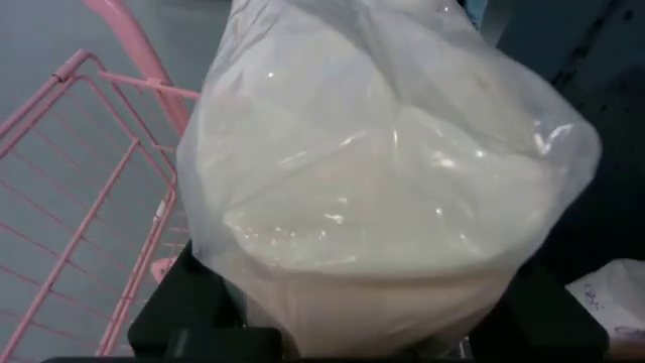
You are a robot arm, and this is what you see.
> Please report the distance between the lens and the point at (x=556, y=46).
That's 0.315 metres.
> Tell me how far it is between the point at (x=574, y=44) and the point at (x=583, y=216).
0.268 metres or so.
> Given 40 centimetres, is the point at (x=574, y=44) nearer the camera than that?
yes
